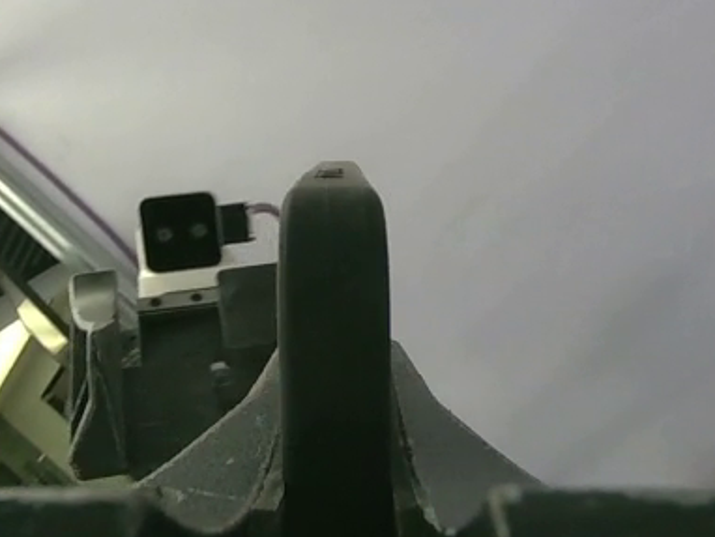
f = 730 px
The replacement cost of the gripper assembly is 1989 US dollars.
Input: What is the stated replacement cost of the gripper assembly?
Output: 1989 US dollars
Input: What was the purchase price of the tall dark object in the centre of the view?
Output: The purchase price of that object cannot be determined from the photo.
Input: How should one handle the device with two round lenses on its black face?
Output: Gently, without touching the lenses.
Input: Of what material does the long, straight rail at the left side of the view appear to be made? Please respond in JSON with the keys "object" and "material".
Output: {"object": "rail", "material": "metal"}
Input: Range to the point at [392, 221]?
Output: 0.702 meters.
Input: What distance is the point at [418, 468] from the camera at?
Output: 0.083 meters.
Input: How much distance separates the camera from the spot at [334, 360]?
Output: 0.073 meters.
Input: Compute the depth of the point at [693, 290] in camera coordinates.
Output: 0.624 meters.
